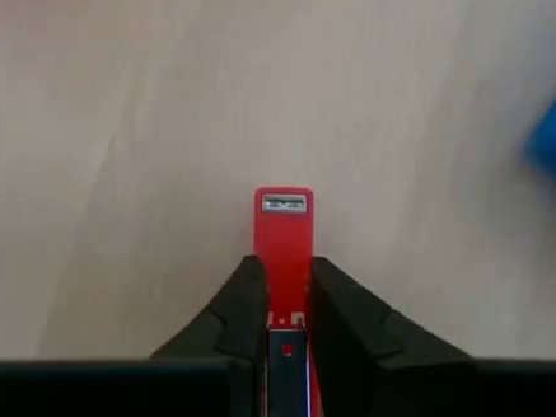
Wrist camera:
Is it the small red stapler located at (285, 238) or the surface at (350, 43) that's closer to the camera? the small red stapler located at (285, 238)
Is it the surface at (90, 66) or the surface at (514, 23) that's closer to the camera? the surface at (90, 66)
Does the surface at (143, 207) sit beyond the 70 millimeters mark from the camera? yes
Camera distance of the surface at (40, 314)? 108 millimeters
Estimate the camera's range to the surface at (176, 265). 115 millimeters
What's the camera's distance to the surface at (3, 51)? 110 millimeters
